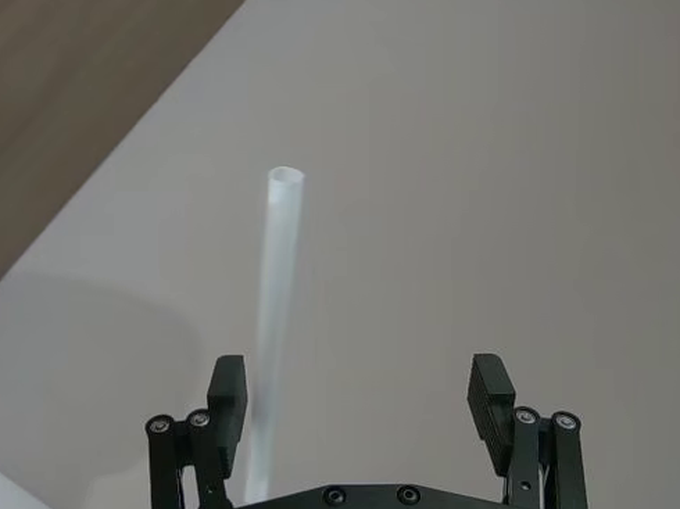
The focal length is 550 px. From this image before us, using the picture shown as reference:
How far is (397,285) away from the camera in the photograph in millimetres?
690

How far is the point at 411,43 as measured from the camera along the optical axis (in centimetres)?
70.7

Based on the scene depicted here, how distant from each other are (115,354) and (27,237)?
170mm

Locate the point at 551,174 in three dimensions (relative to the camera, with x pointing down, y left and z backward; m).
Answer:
(-0.105, -0.276, -0.711)

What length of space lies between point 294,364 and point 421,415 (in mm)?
171

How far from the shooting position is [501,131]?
71.0cm

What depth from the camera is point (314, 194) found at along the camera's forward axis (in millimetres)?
688

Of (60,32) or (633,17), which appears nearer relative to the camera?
(60,32)

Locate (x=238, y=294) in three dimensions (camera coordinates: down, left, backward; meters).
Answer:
(0.050, 0.127, -0.678)

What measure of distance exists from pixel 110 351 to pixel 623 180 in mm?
688

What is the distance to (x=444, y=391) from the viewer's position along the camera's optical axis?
0.687 meters

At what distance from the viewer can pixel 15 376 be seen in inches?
25.16

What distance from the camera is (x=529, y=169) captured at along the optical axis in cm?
71.0

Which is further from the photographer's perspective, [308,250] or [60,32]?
[308,250]

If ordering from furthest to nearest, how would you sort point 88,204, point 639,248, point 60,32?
point 639,248, point 88,204, point 60,32

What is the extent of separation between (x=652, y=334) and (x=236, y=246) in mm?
549

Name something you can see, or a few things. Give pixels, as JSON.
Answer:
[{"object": "straw", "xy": [274, 300]}]

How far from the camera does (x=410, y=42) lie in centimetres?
70.7
